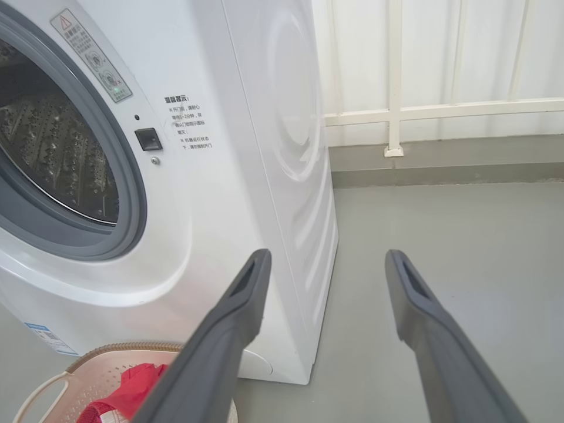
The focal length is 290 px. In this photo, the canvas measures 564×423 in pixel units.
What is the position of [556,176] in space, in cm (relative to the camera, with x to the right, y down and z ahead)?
(91.3, -11.8, 81.9)

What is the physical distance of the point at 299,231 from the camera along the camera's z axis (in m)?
0.429

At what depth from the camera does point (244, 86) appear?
27.6 cm

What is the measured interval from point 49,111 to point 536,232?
1.137 m

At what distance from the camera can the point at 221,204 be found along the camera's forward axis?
0.957 ft

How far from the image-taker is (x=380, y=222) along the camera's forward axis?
2.740ft

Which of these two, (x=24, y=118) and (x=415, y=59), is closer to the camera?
(x=24, y=118)

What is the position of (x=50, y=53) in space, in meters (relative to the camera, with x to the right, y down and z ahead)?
(-0.210, -0.144, 0.276)

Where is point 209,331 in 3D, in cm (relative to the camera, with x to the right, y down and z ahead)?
(-1.7, 3.0, 7.2)

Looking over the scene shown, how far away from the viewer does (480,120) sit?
98.2cm

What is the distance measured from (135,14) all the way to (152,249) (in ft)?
0.875

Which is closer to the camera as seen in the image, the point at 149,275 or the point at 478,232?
the point at 149,275

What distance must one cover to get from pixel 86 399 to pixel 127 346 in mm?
112

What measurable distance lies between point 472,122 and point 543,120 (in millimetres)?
254

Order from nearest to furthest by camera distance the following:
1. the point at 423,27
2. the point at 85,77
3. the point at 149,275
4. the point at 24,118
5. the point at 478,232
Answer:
the point at 85,77, the point at 149,275, the point at 24,118, the point at 478,232, the point at 423,27

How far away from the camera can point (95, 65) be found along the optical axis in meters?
0.271

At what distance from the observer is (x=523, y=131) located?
0.958 m

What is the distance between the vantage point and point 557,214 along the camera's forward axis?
0.704 meters

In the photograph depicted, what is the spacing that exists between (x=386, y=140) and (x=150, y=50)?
0.974 meters

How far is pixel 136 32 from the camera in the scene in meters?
0.227

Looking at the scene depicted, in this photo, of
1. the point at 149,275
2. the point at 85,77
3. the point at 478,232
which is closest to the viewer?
the point at 85,77

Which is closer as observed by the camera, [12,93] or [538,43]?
[12,93]

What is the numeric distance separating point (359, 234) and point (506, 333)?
41.7 cm
